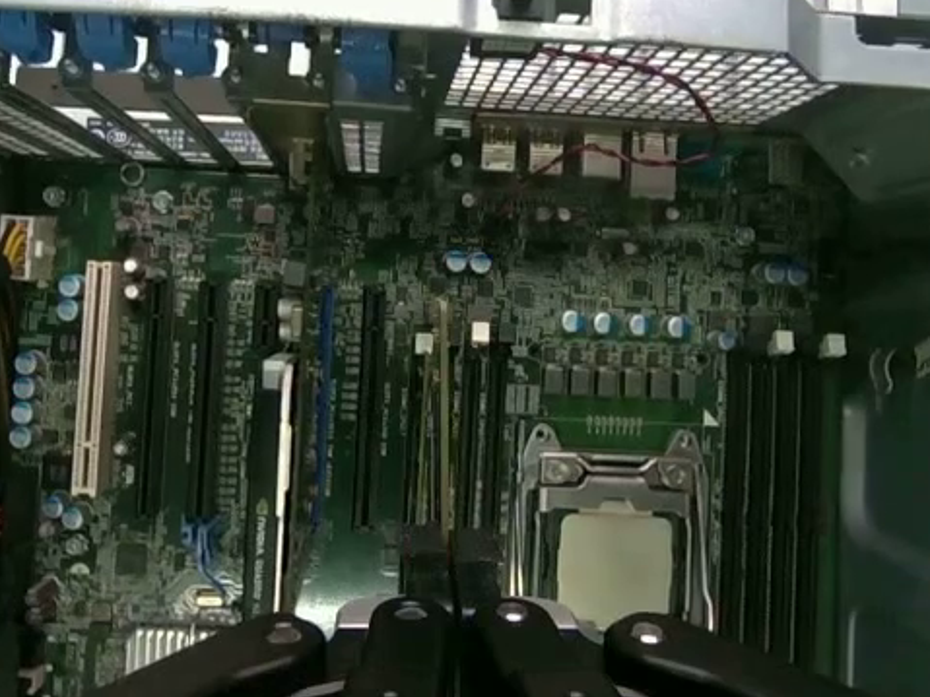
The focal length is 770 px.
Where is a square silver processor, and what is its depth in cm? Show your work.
Pixel: (608, 527)
Edges: (515, 526), (705, 526)
Span in pixels = 705 − 515 = 190 px
True span ≈ 7.4 cm
Distance = focal length × true span / span in pixels = 770 × 7.4 / 190 = 30.0 cm
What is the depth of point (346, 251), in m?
0.299
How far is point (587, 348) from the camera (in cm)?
30.0
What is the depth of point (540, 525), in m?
0.291
